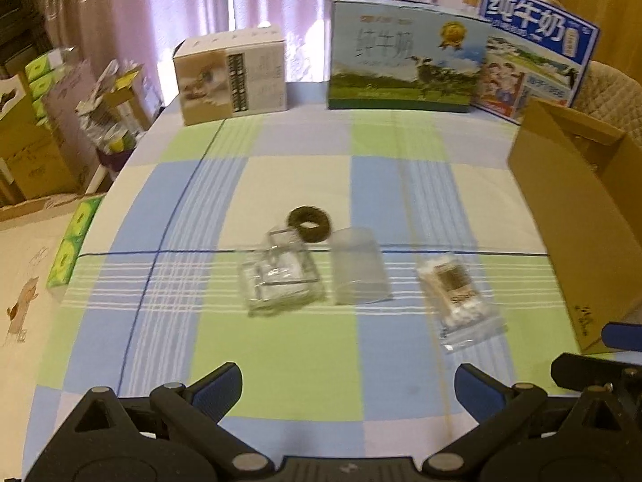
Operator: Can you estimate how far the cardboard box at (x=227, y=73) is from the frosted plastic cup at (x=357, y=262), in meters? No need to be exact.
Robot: about 0.37 meters
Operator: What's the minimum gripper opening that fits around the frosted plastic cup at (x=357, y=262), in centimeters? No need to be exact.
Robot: about 5 centimeters
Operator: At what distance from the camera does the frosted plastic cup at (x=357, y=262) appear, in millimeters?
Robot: about 340 millimeters
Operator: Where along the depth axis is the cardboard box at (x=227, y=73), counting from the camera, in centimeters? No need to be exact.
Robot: about 42 centimeters
